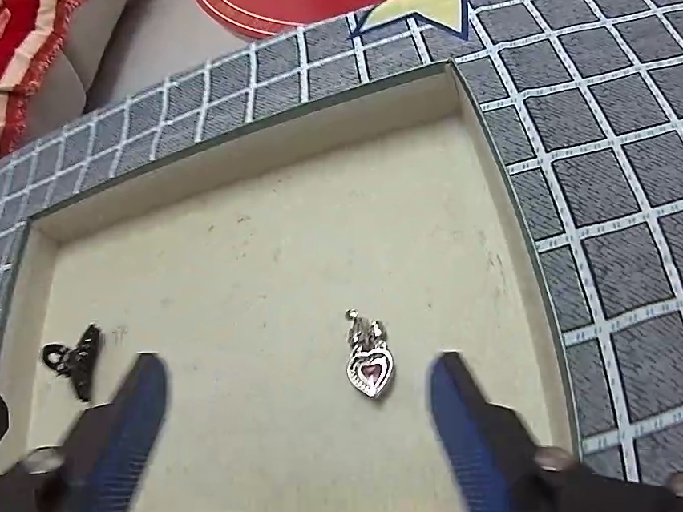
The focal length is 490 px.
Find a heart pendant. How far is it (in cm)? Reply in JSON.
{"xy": [369, 368], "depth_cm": 19.2}
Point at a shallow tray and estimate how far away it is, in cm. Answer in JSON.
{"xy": [227, 260], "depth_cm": 25.4}
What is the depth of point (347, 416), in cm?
18.8
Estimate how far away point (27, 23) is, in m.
1.189
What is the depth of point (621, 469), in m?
0.135
